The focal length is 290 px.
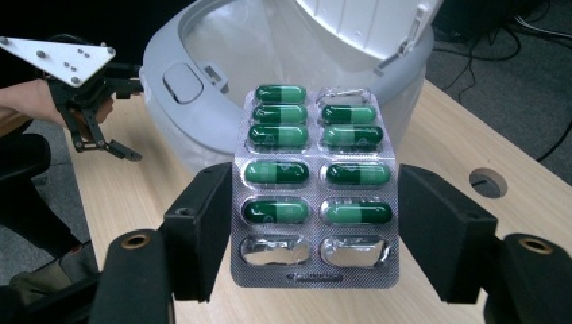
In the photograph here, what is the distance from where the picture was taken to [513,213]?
1.259 feet

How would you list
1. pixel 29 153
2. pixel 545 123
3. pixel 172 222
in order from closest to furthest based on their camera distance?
pixel 172 222
pixel 29 153
pixel 545 123

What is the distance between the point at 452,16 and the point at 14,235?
2171 mm

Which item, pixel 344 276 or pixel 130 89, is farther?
pixel 130 89

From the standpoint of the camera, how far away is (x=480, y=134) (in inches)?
17.80

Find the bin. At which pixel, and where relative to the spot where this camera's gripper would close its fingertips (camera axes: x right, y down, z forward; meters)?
(203, 74), offset (-0.066, -0.066, 0.089)

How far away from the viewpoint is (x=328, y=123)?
96 mm

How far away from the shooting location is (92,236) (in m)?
0.415

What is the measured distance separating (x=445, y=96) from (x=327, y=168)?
501mm

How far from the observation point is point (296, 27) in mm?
298

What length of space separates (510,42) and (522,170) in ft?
4.834

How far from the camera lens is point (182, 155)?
0.202 meters

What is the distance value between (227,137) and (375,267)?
0.390 ft

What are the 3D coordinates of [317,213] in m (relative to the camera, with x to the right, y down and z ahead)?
(0.009, 0.015, 0.084)

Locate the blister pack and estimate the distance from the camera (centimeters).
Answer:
(313,188), 8.5 centimeters

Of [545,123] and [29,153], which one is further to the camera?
[545,123]

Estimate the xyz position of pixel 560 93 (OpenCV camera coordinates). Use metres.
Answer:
(1.217, -0.301, 1.291)

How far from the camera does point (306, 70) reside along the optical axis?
31.4 cm

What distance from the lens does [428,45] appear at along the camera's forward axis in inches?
7.93
